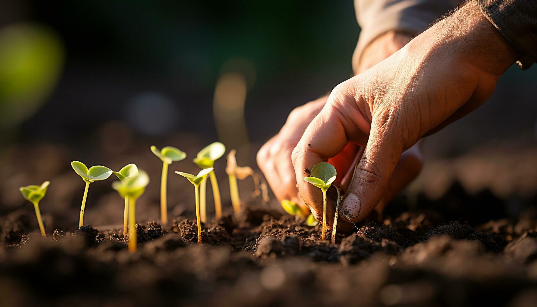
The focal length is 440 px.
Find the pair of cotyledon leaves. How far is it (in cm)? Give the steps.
Position in the image: (196, 177)
Edges: (175, 173), (212, 170)
Apparent size = sqrt((212 - 175)^2 + (173 - 170)^2) = 37 px
Physical size ≈ 2.3 cm
Distance from the camera = focal length * physical size / apparent size = 440 * 2.3 / 37 = 27.4 cm
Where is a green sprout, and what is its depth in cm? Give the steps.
Position in the image: (132, 193)
Edges: (131, 252), (133, 164)
Apparent size = sqrt((133 - 131)^2 + (252 - 164)^2) = 88 px
Physical size ≈ 4.3 cm
Distance from the camera = focal length * physical size / apparent size = 440 * 4.3 / 88 = 21.5 cm
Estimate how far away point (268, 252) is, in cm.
23.1
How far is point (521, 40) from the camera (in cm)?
26.6
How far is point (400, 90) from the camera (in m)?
0.27
